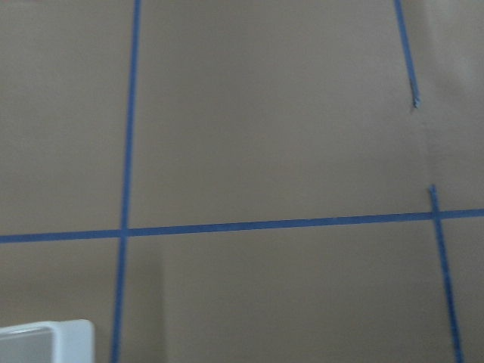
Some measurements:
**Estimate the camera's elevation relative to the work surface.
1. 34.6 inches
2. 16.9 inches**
2

